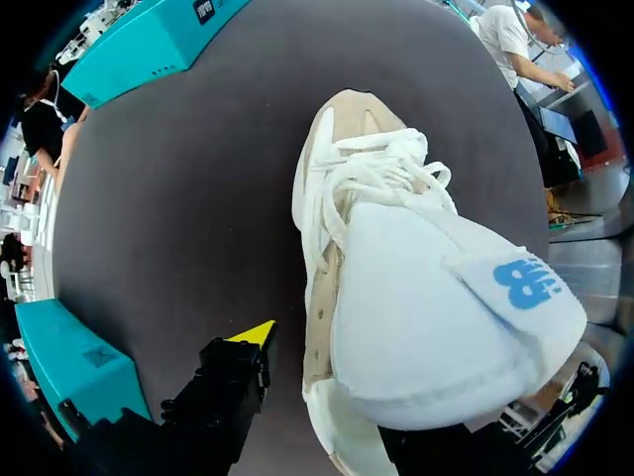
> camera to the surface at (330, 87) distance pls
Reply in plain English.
Seen from the camera, the surface at (330, 87) lies at a depth of 190 mm.
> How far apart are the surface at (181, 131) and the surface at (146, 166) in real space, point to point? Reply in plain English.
The segment joining the surface at (181, 131) and the surface at (146, 166) has a length of 60 mm.
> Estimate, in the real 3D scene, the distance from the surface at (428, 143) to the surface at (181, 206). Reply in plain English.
Taking depth into account, the surface at (428, 143) and the surface at (181, 206) are 271 mm apart.
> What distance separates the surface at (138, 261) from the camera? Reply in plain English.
The photo places the surface at (138, 261) at a depth of 172 mm.
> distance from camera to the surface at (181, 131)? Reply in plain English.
The photo places the surface at (181, 131) at a depth of 181 mm.
